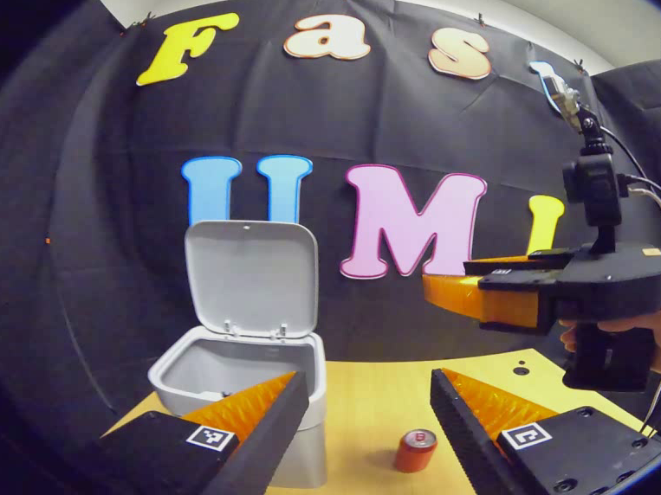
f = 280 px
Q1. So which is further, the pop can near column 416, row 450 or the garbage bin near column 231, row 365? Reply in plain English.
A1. The more distant is the garbage bin.

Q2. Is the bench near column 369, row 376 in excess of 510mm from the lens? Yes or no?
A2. yes

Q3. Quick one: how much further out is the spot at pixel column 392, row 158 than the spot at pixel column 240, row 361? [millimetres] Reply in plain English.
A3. By about 179mm.

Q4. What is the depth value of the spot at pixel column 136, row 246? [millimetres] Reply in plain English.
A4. 679mm.

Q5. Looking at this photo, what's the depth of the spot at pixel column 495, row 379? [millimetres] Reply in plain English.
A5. 608mm, roughly.

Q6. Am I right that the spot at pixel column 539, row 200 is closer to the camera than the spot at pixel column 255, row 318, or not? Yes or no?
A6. no

